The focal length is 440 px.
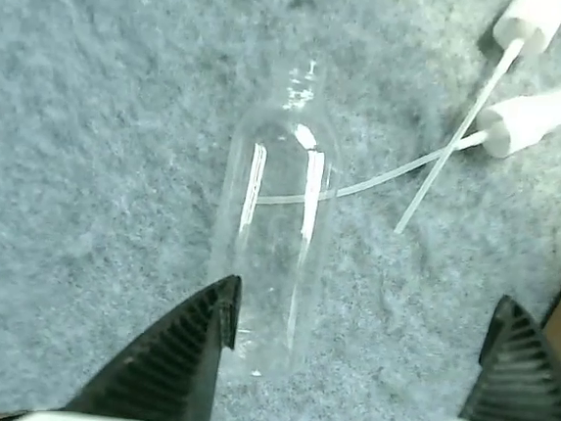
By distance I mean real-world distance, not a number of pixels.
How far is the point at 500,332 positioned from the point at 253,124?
0.118 metres

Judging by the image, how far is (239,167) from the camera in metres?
0.180

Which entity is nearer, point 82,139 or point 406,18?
point 82,139

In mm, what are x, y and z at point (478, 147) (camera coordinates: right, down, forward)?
(90, -29, 200)

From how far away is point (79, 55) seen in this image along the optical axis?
0.165 m

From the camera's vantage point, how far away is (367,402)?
0.200 meters

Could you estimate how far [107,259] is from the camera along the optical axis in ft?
0.568

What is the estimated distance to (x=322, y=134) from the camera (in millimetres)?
186

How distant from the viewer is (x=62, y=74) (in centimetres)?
16.4

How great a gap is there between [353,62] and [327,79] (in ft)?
0.045

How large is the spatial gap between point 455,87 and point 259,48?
8.8cm

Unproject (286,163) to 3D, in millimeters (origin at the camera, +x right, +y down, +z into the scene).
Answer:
(2, -20, 184)

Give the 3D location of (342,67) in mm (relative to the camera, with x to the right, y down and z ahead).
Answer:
(26, -60, 185)

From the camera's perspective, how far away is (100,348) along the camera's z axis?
0.575 feet

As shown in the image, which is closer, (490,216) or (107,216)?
(107,216)

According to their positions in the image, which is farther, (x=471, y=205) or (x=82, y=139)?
(x=471, y=205)

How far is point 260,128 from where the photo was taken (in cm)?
18.0

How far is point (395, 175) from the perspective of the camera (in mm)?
194

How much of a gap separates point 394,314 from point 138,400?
0.141 metres

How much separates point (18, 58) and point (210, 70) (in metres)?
0.069

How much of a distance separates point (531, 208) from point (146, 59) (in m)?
0.183
